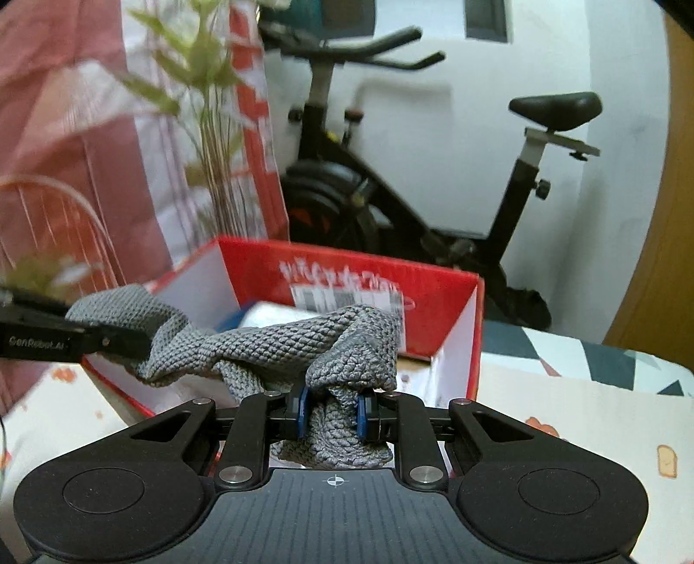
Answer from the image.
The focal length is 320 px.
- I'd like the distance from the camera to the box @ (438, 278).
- ~281 mm
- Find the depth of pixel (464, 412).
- ~87 mm
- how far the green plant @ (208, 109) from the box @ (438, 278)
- ~570 mm
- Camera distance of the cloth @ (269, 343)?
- ~147 mm
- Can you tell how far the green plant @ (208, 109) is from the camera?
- ~538 mm
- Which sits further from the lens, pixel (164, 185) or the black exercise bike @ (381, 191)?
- The black exercise bike @ (381, 191)
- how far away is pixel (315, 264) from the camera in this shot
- ~329 mm
